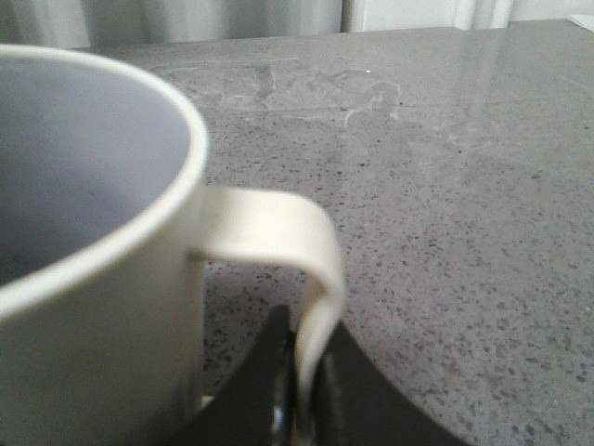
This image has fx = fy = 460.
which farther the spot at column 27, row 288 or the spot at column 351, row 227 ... The spot at column 351, row 227
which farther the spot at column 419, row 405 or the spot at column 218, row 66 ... The spot at column 218, row 66
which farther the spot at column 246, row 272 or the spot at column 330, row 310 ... The spot at column 246, row 272
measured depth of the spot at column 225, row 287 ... 18.0 cm
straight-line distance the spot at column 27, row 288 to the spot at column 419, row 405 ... 12.5 cm
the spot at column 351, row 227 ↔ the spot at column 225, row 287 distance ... 6.8 cm
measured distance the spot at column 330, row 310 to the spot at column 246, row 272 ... 11.0 cm
